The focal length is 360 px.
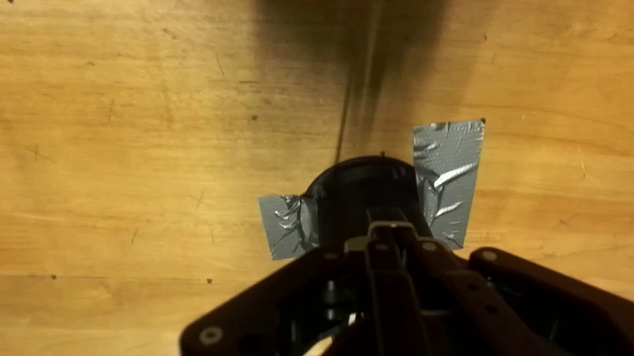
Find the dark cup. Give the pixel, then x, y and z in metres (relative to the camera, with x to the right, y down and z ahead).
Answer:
[366, 185], at (0.032, 0.003, 0.240)

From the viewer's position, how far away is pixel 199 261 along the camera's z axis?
1.027ft

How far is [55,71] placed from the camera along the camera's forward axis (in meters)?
0.22

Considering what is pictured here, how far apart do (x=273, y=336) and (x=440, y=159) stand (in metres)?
0.20

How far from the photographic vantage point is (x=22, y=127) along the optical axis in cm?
23.9

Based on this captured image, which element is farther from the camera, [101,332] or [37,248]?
[101,332]

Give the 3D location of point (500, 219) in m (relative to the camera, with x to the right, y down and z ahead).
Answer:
(0.147, 0.032, 0.294)

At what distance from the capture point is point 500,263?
115 mm

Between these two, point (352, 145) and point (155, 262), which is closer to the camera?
point (352, 145)

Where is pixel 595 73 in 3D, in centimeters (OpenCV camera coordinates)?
(17.3, -6.7, 22.8)

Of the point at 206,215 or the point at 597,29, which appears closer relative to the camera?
the point at 597,29

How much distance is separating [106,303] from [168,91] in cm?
23.0

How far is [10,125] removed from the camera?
9.37 inches

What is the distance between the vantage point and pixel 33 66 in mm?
217

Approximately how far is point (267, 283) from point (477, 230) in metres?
0.24

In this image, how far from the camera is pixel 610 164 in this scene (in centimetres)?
26.7

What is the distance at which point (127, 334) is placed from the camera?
0.37 m

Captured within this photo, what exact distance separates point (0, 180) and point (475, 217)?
14.08 inches
